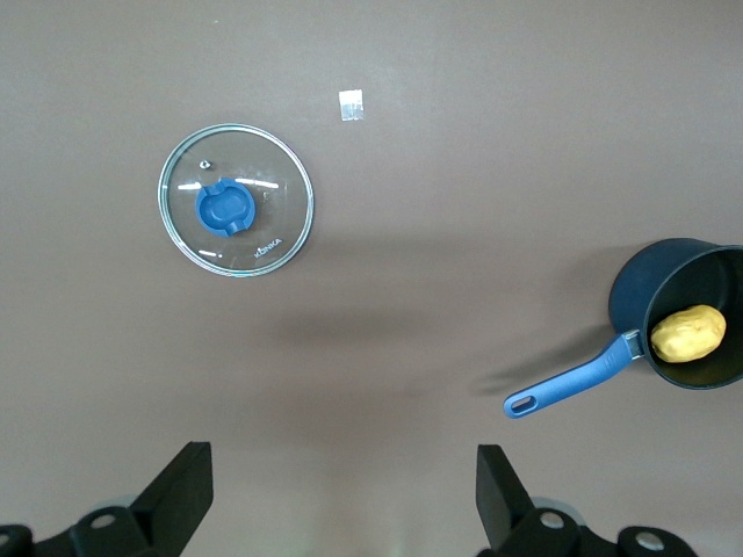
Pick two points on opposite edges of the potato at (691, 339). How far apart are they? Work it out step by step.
Physical size: about 5.8 cm
Opposite edges: (678, 312), (700, 357)
Size in pixels = sqrt((700 - 678)^2 + (357 - 312)^2) = 50 px
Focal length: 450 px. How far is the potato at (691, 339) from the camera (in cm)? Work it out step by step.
Distance = focal length * physical size / size in pixels = 450 * 5.8 / 50 = 52.2 cm
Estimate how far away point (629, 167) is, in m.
0.523
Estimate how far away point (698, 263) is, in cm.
54.5
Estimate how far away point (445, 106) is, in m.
0.494
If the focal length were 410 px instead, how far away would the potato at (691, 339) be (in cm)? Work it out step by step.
Distance = focal length * physical size / size in pixels = 410 * 5.8 / 50 = 47.6 cm
